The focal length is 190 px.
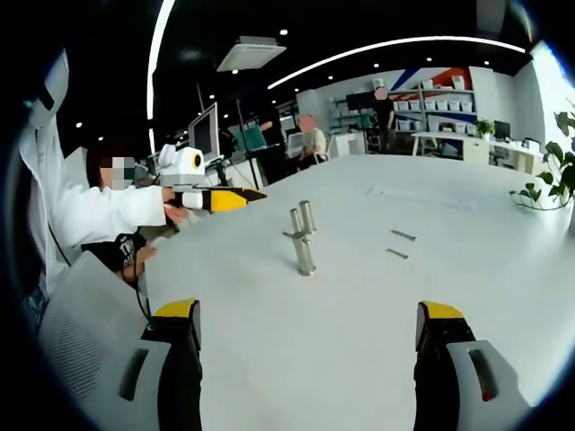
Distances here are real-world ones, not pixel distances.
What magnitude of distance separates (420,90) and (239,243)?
19.183 ft

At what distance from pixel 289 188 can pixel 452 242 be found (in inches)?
21.99

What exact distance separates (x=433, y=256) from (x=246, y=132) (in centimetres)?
194.3

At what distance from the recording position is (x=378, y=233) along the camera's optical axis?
0.321 meters

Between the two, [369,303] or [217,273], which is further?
[217,273]

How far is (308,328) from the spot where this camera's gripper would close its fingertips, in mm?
84

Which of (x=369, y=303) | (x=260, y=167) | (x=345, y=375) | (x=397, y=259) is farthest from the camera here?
(x=260, y=167)

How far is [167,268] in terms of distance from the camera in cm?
35.3

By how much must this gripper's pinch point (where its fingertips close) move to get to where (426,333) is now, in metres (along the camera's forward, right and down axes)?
(-0.063, 0.056, -0.008)

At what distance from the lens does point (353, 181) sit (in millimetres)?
613

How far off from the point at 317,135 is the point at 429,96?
12.348 feet

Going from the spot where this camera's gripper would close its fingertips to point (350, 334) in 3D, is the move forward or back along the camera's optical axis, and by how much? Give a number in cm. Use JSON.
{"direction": "forward", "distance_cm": 4.2}

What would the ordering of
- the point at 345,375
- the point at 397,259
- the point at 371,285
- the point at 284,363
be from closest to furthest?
the point at 345,375 → the point at 284,363 → the point at 371,285 → the point at 397,259

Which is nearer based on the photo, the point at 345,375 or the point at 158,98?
the point at 345,375

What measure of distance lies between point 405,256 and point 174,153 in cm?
39.8

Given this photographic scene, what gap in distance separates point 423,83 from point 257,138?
498.1 centimetres

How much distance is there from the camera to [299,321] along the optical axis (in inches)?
7.79

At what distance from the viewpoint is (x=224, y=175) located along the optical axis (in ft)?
3.018

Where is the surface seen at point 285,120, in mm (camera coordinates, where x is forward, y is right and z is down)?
(5518, -448, -3168)

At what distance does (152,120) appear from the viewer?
10.829 feet

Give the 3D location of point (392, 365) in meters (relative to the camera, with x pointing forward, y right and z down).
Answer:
(0.121, 0.086, 0.134)

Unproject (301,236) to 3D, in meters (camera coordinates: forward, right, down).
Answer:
(0.244, 0.003, 0.022)

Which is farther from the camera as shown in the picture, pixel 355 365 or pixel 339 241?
pixel 339 241

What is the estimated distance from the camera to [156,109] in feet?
10.012

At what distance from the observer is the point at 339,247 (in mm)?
312

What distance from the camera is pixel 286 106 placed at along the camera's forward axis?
208.77 inches

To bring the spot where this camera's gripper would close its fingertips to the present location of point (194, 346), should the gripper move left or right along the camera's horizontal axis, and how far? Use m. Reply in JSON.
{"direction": "left", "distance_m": 0.054}
